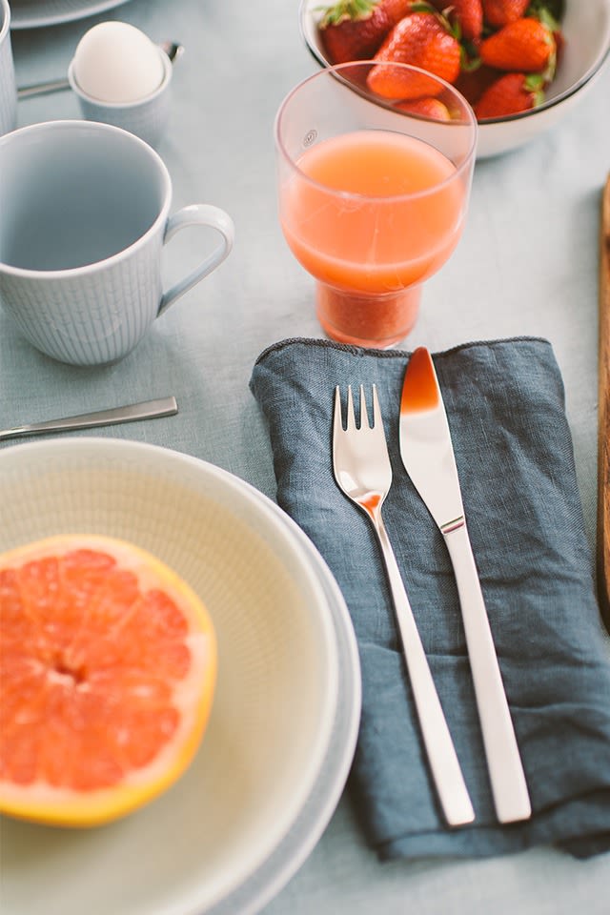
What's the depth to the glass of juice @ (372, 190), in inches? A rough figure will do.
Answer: 22 inches.
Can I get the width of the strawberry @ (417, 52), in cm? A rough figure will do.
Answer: Close to 4 centimetres.
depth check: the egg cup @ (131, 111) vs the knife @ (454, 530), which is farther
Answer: The egg cup is the more distant one.
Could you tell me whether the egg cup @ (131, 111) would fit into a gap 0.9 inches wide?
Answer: No
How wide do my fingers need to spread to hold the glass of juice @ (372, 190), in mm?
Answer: About 81 millimetres, judging by the image.
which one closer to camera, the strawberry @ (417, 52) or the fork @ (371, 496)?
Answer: Should be the fork.
